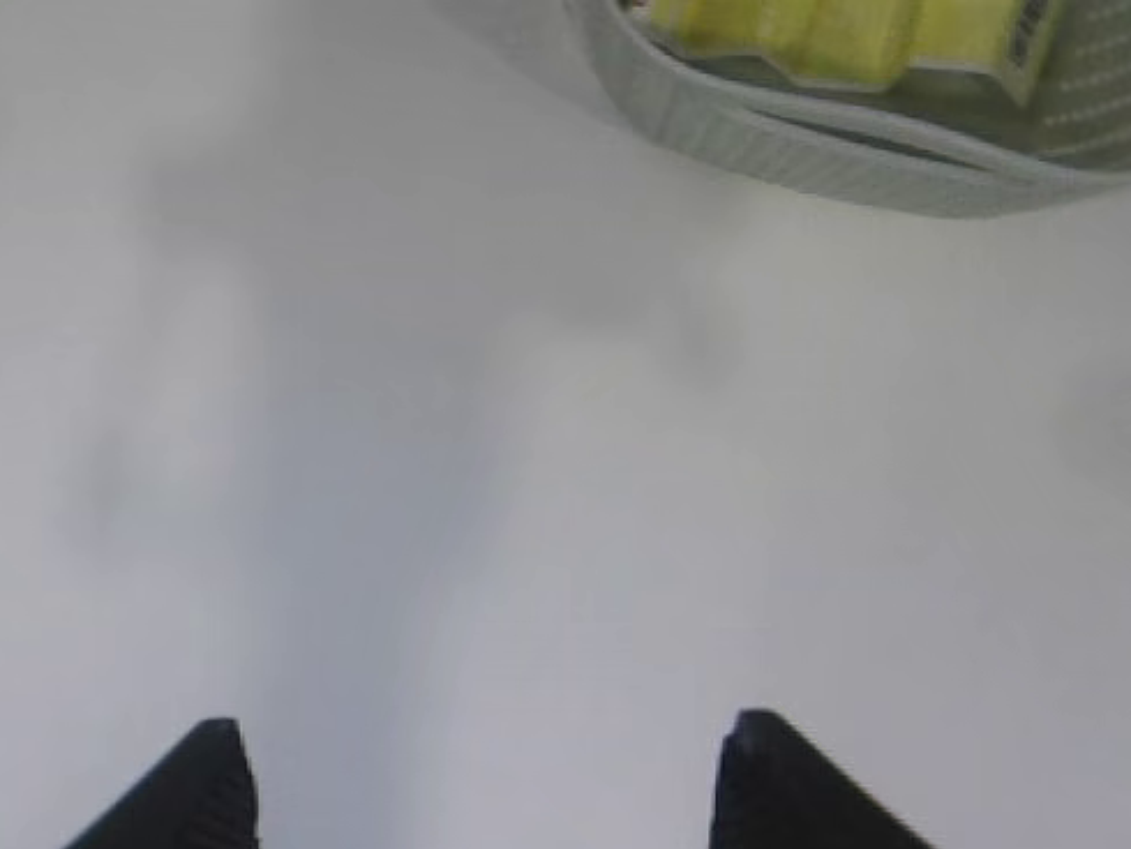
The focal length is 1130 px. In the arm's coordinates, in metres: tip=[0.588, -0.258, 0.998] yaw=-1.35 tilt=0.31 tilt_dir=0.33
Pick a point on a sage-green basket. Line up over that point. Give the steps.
Sage-green basket: at (1127, 102)
Where the gripper would land: (488, 518)
Offset right in the image ≈ 0.173 m
Offset up in the image ≈ 0.114 m
Image right, in the arm's axes = (cos(yaw), sin(yaw)) = (cos(-1.35), sin(-1.35)) = (0.219, -0.976)
Image up, in the arm's axes = (-sin(yaw), cos(yaw)) = (0.976, 0.219)
Move = offset right * image right + offset up * image up = 0.173 * (0.219, -0.976) + 0.114 * (0.976, 0.219) = (0.149, -0.144) m
Target = tip + move = (0.588, -0.258) + (0.149, -0.144) = (0.737, -0.402) m
Length of the move = sqrt(0.149^2 + (-0.144)^2) = 0.207 m
Lined up before moving (within 0.02 m)? 0.207 >= 0.02, so no
